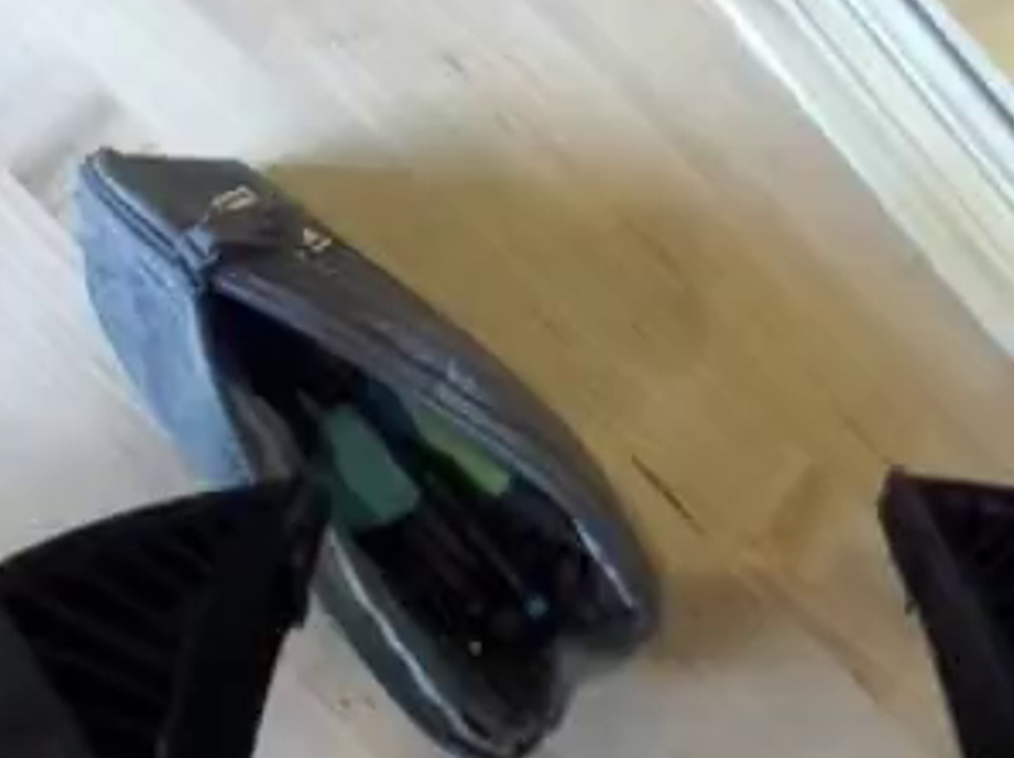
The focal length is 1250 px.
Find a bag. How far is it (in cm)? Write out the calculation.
Position in the image: (308, 373)
Endpoints: (130, 159), (577, 675)
Span in the image = √((577 - 130)² + (675 - 159)²) = 683 px
Actual span ≈ 22.4 cm
Depth = focal length · actual span / span in the image = 1250 · 22.4 / 683 = 41.0 cm
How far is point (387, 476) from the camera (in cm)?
41.2
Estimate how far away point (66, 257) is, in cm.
46.3
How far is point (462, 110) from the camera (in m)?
0.470
